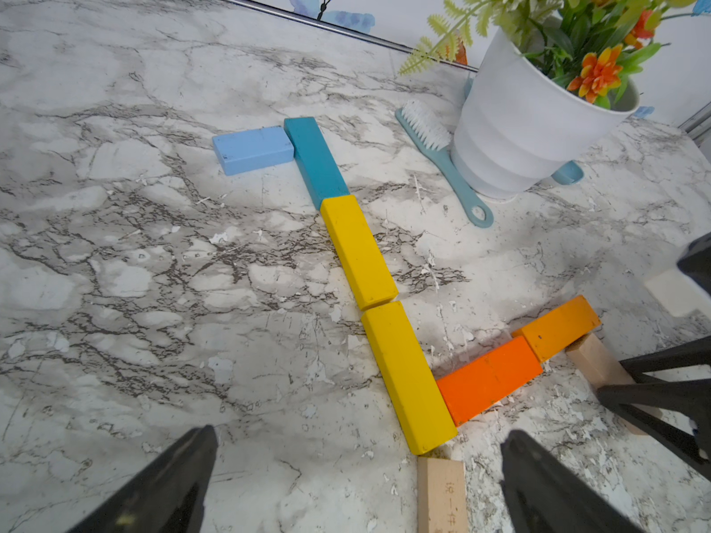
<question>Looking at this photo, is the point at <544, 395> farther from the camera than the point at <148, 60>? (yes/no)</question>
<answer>No</answer>
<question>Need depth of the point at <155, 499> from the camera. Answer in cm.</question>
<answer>~7.1 cm</answer>
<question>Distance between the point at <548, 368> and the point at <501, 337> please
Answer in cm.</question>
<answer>~4.4 cm</answer>
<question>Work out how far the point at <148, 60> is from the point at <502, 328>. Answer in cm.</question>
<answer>~39.7 cm</answer>
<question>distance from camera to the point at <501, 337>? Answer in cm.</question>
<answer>~25.1 cm</answer>
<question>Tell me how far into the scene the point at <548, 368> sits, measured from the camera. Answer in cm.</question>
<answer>~24.9 cm</answer>
